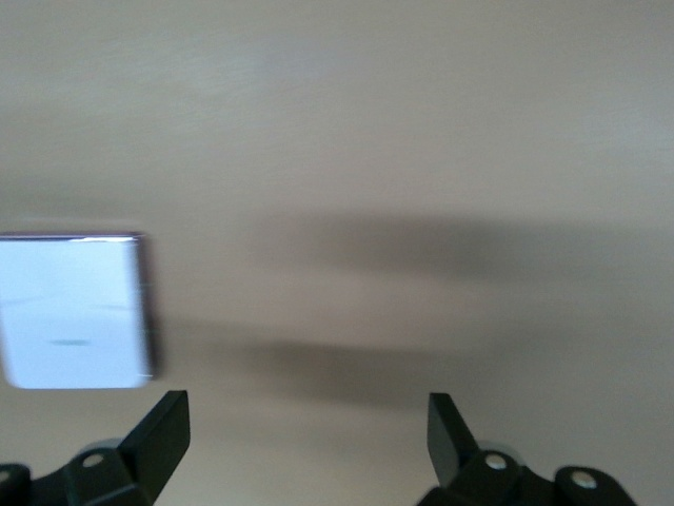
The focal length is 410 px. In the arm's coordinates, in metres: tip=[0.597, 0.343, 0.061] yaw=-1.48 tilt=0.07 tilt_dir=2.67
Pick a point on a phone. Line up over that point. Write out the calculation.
Phone: at (76, 315)
Spot straight below the gripper: (324, 339)
Error right in the image ≈ -0.128 m
Error up in the image ≈ 0.021 m
Image right, in the arm's axes = (cos(yaw), sin(yaw)) = (cos(-1.48), sin(-1.48)) = (0.091, -0.996)
Image up, in the arm's axes = (-sin(yaw), cos(yaw)) = (0.996, 0.091)
Move = error right × image right + error up × image up = -0.128 × (0.091, -0.996) + 0.021 × (0.996, 0.091) = (0.009, 0.129) m
Target = tip + move = (0.597, 0.343) + (0.009, 0.129) = (0.606, 0.472) m
Length of the move = √(0.009² + 0.129²) = 0.129 m
Already lined up (within 0.02 m)? 0.129 ≥ 0.02, so no
